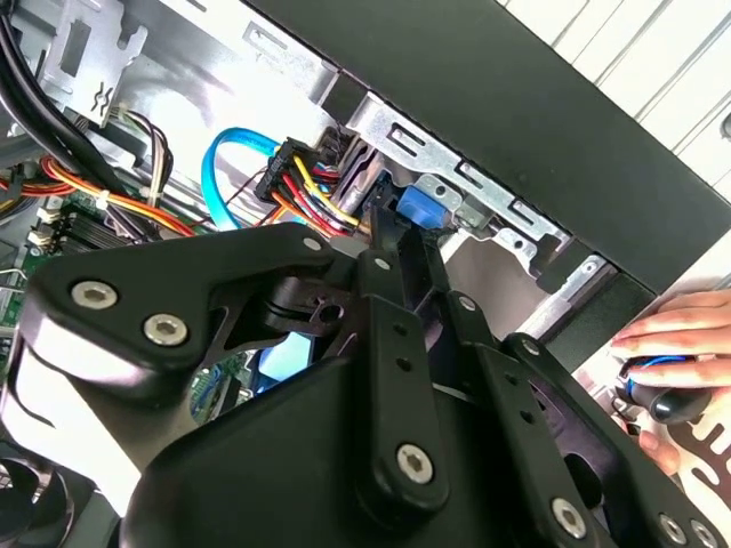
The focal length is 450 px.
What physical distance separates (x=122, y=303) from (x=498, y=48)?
108mm

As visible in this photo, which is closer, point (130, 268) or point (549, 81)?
point (130, 268)

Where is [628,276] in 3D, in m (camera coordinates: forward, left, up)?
(0.151, -0.089, -0.002)

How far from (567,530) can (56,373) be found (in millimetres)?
77

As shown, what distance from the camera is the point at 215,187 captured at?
0.15 metres

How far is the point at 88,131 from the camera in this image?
28.2 cm

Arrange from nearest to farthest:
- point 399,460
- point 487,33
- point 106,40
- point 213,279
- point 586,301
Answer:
point 399,460, point 213,279, point 487,33, point 586,301, point 106,40

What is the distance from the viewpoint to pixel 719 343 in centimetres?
32.3

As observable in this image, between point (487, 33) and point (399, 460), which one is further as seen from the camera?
point (487, 33)

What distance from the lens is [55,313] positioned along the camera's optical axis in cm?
6.4

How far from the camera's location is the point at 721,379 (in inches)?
12.66

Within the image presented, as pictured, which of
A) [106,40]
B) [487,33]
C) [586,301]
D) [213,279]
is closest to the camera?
[213,279]

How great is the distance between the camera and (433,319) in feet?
0.41

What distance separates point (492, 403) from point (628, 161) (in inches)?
3.62

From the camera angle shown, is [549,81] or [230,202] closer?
[549,81]

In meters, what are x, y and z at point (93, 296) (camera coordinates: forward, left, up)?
(0.069, 0.042, -0.004)

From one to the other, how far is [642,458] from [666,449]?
1.218ft

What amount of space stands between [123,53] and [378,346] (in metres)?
0.22

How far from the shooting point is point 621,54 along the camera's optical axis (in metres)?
0.28

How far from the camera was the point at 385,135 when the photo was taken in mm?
133

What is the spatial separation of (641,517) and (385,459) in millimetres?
52

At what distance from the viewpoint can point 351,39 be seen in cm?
11.7

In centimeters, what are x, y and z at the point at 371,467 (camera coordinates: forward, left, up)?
(6.2, -0.1, -2.7)
